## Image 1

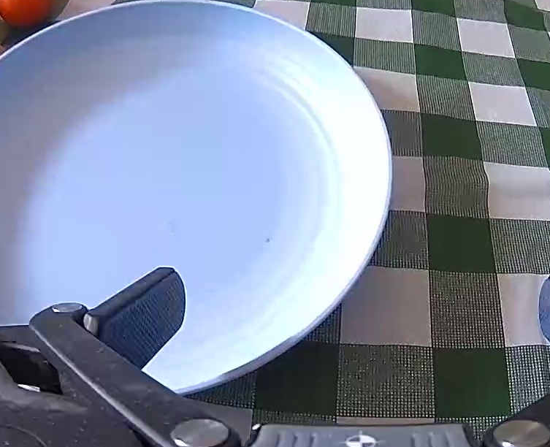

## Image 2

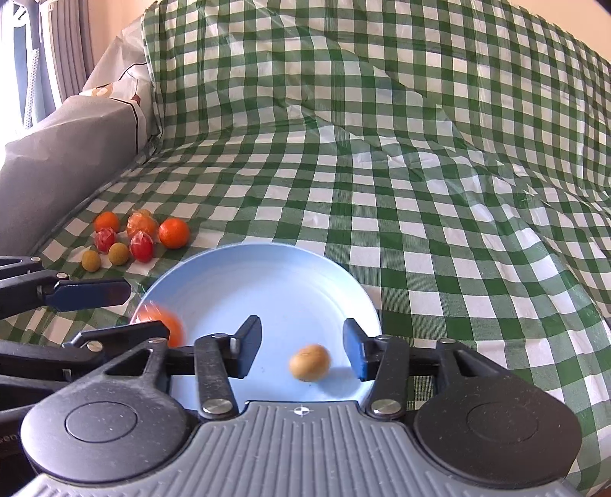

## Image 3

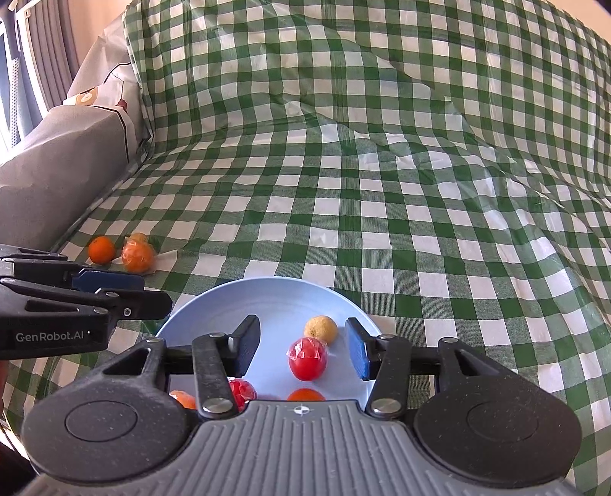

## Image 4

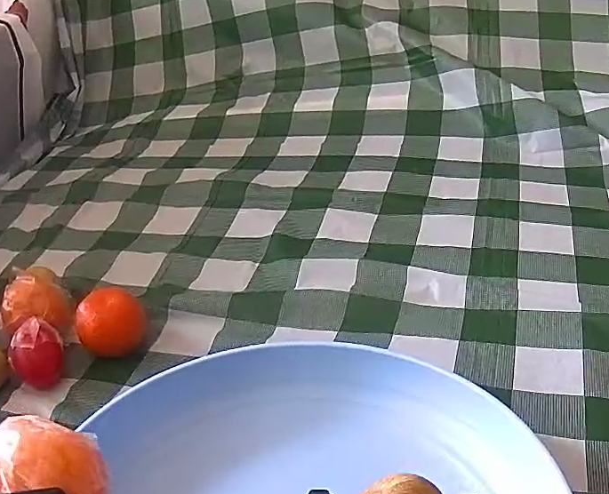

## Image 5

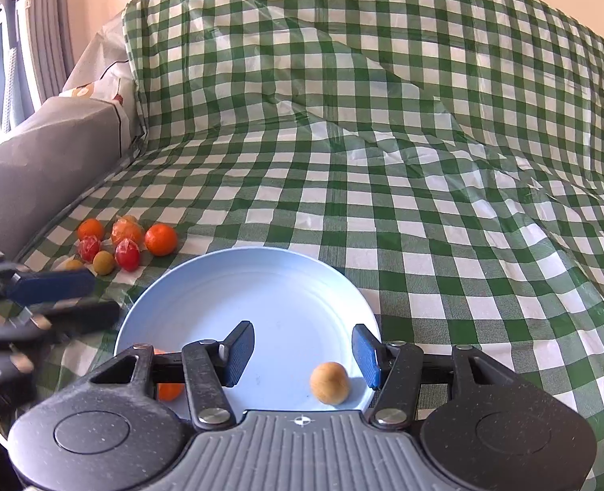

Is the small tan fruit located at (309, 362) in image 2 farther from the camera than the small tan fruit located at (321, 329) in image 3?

no

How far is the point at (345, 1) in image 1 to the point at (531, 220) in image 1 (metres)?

0.175 meters

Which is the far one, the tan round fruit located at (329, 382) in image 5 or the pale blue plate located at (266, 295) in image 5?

the pale blue plate

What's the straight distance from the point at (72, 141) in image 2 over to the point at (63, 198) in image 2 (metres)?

0.095 meters

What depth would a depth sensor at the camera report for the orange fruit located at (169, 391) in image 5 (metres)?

0.168 meters

